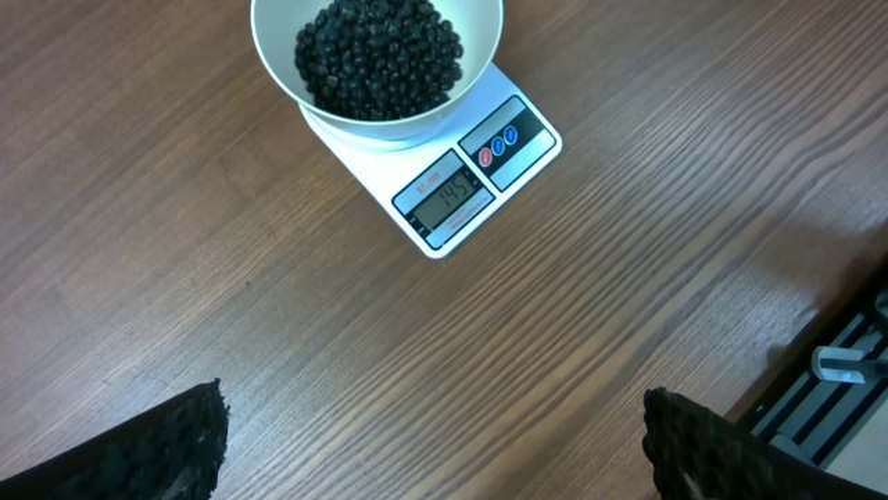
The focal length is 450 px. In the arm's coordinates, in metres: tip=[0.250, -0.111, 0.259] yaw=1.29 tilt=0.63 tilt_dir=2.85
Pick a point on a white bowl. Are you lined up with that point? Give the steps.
White bowl: pixel (479, 25)
Where the gripper would land if lowered vertically: (441, 350)
Gap right in the picture ≈ 0.026 m
Gap up in the picture ≈ 0.241 m
Picture right, in the arm's axes = (cos(yaw), sin(yaw)) = (cos(1.29), sin(1.29)) = (0.277, 0.961)
Picture up, in the arm's axes = (-sin(yaw), cos(yaw)) = (-0.961, 0.277)
Move = gap right × picture right + gap up × picture up = 0.026 × (0.277, 0.961) + 0.241 × (-0.961, 0.277) = (-0.224, 0.092) m
New position = tip + move = (0.250, -0.111) + (-0.224, 0.092) = (0.026, -0.019) m
Length of the move = √((-0.224)² + 0.092²) = 0.242 m
Lined up (within 0.02 m)? 0.242 ≥ 0.02, so no
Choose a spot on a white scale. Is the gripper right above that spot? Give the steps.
White scale: pixel (451, 178)
Where the gripper would land if lowered vertically: (441, 350)
Gap right in the picture ≈ 0.007 m
Gap up in the picture ≈ 0.137 m
Picture right, in the arm's axes = (cos(yaw), sin(yaw)) = (cos(1.29), sin(1.29)) = (0.277, 0.961)
Picture up, in the arm's axes = (-sin(yaw), cos(yaw)) = (-0.961, 0.277)
Move = gap right × picture right + gap up × picture up = 0.007 × (0.277, 0.961) + 0.137 × (-0.961, 0.277) = (-0.130, 0.045) m
New position = tip + move = (0.250, -0.111) + (-0.130, 0.045) = (0.120, -0.066) m
Length of the move = √((-0.130)² + 0.045²) = 0.138 m
Lined up (within 0.02 m)? 0.138 ≥ 0.02, so no
